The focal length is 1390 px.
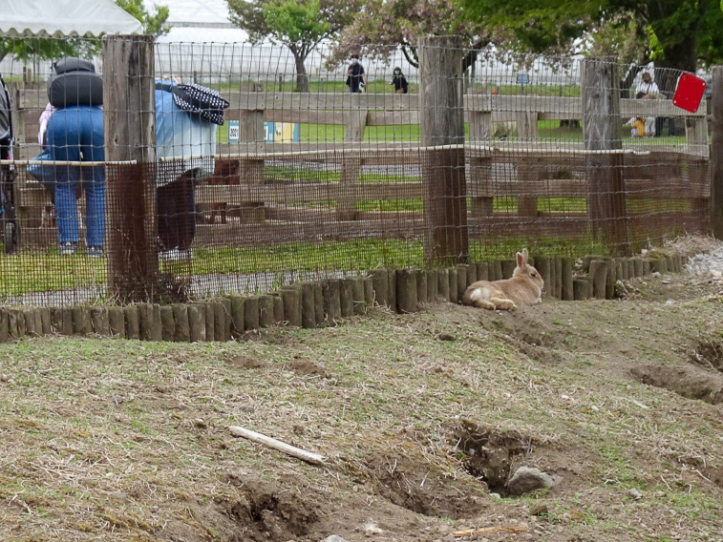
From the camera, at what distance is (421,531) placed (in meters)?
6.17

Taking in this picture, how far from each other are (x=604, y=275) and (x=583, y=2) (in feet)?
47.6

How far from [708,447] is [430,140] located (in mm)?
3928

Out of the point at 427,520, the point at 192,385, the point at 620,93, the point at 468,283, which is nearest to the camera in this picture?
the point at 427,520

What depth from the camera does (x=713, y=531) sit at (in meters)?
6.58

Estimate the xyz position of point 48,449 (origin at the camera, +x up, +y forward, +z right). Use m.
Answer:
(-0.80, 6.13, -1.41)

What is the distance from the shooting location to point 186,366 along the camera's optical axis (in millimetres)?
7964

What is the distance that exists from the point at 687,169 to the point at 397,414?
770 centimetres

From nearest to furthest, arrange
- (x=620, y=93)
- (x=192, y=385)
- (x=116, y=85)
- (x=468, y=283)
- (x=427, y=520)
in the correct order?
(x=427, y=520), (x=192, y=385), (x=116, y=85), (x=468, y=283), (x=620, y=93)

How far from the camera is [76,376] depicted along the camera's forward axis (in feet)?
24.6

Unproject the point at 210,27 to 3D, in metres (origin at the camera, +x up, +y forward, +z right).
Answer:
(10.44, 59.58, -6.47)

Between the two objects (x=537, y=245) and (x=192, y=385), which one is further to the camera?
(x=537, y=245)

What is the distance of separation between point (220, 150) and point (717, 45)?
2143 centimetres

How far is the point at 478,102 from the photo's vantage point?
1188 centimetres

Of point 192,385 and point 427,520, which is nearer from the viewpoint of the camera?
point 427,520

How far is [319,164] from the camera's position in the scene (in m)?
10.2

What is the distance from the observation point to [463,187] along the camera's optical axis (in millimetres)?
11129

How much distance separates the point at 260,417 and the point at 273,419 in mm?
71

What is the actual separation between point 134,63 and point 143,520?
14.4 ft

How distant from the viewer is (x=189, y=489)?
598 cm

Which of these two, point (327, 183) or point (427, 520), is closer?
point (427, 520)

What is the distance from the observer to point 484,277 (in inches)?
439

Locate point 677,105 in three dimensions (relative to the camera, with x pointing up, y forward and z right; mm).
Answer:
(1655, 14171, 3162)
